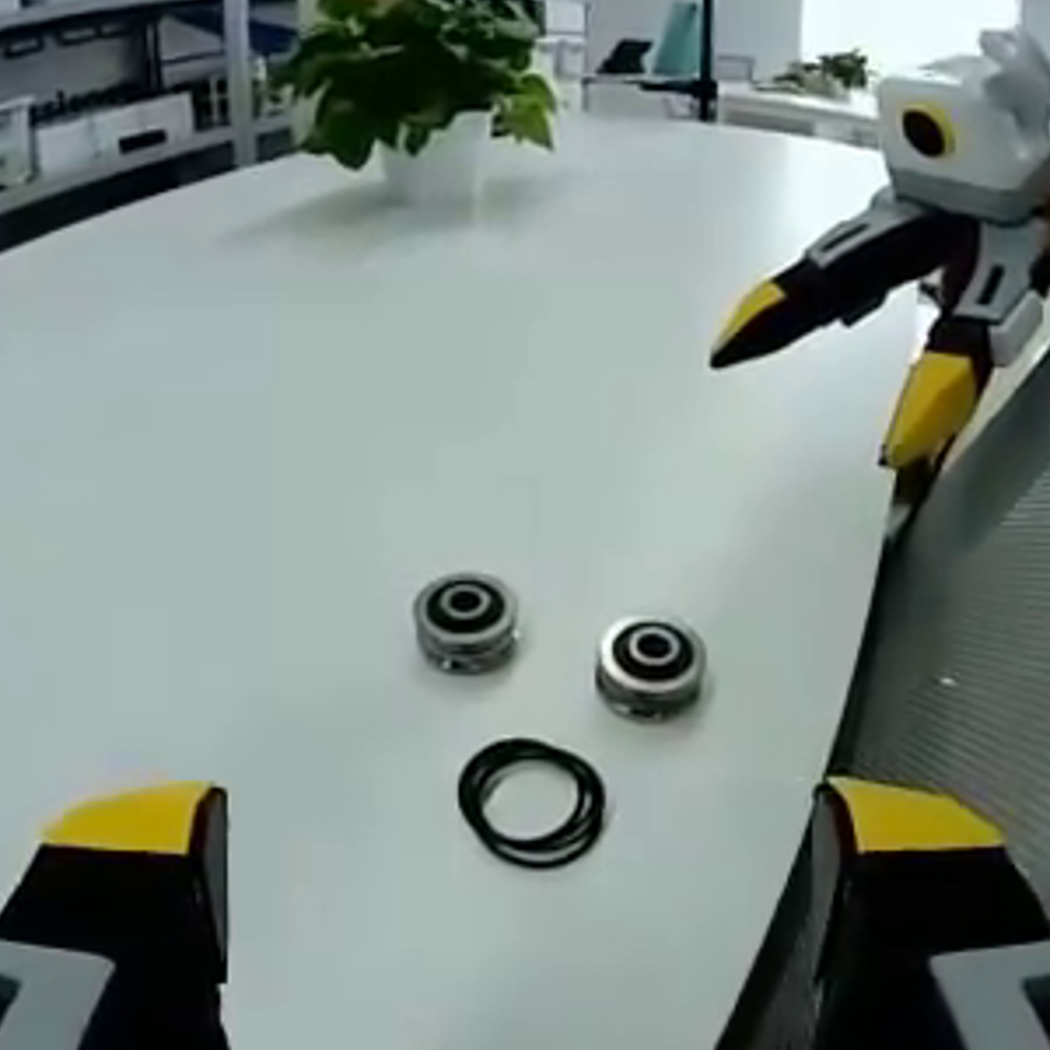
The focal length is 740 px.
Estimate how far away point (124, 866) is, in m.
0.075
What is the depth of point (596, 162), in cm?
121.0
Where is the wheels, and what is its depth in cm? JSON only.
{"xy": [474, 624], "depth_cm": 28.4}
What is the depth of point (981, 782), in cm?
20.4
